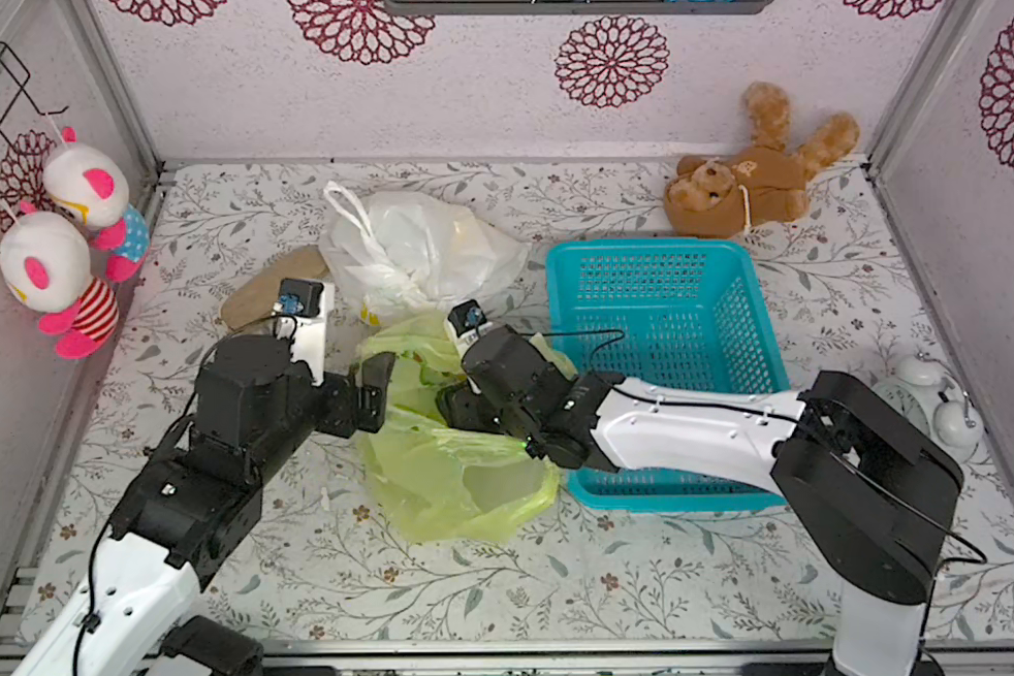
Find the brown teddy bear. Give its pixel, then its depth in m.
(708, 200), 1.075 m
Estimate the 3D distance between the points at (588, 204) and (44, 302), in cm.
74.4
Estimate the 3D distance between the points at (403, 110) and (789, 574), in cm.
81.7
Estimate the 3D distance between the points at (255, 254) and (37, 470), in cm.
38.7
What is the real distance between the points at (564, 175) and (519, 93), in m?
0.15
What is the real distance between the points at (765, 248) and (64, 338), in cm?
95.5
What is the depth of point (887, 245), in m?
1.14
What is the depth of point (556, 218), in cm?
117.0
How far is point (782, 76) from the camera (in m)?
1.17
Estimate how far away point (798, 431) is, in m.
0.51
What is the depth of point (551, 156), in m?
1.28
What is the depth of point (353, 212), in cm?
99.2
